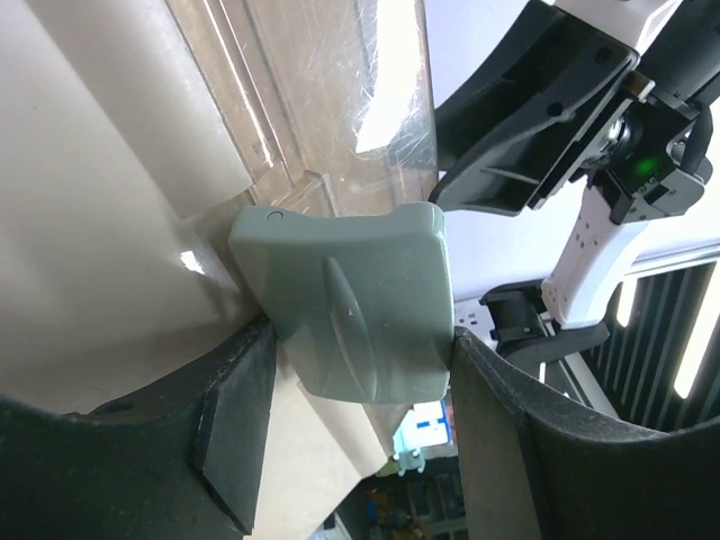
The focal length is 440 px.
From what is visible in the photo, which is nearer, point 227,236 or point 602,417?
point 602,417

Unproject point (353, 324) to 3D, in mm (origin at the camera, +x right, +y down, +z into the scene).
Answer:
(-3, 13, 117)

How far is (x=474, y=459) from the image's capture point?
0.336 ft

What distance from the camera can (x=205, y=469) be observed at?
0.076 metres

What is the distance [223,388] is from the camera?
86 mm

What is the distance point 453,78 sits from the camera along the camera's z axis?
631mm

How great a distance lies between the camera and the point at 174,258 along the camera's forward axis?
0.107m

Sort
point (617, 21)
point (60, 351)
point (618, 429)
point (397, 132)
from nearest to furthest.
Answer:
1. point (618, 429)
2. point (60, 351)
3. point (397, 132)
4. point (617, 21)

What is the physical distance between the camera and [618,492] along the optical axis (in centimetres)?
5.0

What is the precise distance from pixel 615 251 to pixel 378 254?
37.7 centimetres

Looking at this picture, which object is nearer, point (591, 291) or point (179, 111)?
point (179, 111)

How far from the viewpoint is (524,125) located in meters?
0.214

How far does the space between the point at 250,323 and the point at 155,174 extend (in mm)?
51

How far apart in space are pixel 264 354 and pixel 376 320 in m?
0.033

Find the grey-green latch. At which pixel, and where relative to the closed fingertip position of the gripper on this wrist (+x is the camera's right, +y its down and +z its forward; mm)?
(349,304), offset (-4, -11, -37)

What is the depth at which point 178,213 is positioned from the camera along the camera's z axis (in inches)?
4.09

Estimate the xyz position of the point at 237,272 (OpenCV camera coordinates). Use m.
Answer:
(-0.036, 0.000, 0.124)

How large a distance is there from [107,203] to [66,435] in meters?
0.082
